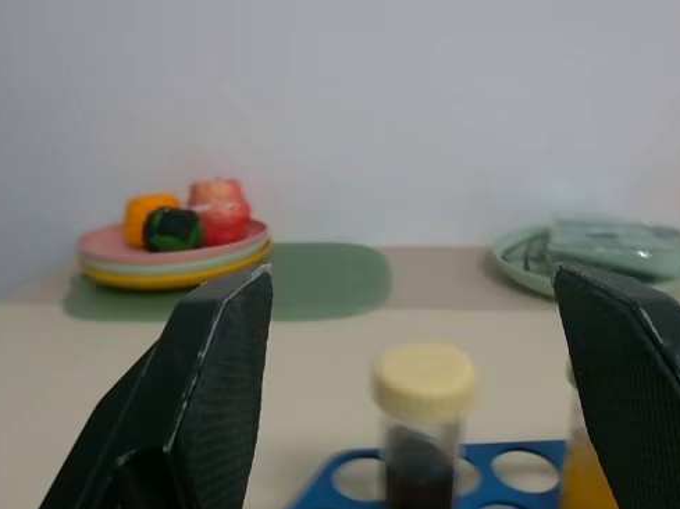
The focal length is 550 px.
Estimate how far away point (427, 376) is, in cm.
18.5
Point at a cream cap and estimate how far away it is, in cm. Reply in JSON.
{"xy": [423, 381], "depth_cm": 18.2}
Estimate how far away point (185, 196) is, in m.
0.673
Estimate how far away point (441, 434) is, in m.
0.186
